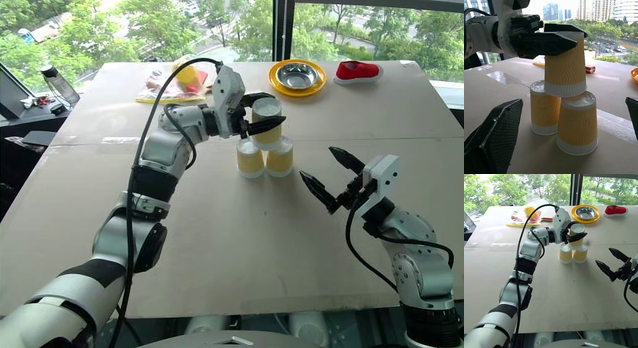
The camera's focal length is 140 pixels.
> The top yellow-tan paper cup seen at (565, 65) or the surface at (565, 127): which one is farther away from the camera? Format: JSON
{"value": "surface at (565, 127)"}
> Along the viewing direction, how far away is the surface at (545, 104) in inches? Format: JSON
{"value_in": 9.8}
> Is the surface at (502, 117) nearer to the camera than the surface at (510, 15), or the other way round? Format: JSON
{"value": "surface at (502, 117)"}
